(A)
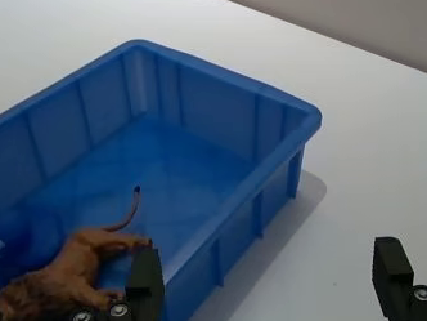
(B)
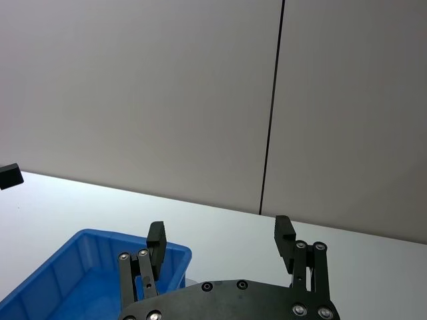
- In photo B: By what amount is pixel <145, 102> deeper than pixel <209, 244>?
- Around 3.0 inches deeper.
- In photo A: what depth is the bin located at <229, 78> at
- Depth: 15.0 inches.
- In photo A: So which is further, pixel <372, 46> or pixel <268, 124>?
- The more distant is pixel <372, 46>.
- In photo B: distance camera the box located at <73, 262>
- The depth is 14.8 inches.
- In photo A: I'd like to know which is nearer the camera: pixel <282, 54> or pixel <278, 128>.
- Pretty sure it's pixel <278, 128>.
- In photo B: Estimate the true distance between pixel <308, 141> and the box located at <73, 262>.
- Estimated: 17.4 inches.
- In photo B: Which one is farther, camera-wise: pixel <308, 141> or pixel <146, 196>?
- Pixel <146, 196> is deeper.
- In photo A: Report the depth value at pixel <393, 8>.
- About 20.3 inches from the camera.
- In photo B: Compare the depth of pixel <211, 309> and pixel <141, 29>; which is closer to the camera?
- Pixel <211, 309> is closest.
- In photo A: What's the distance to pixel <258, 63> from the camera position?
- Around 20.9 inches.
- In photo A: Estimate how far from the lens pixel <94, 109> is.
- Depth: 16.1 inches.
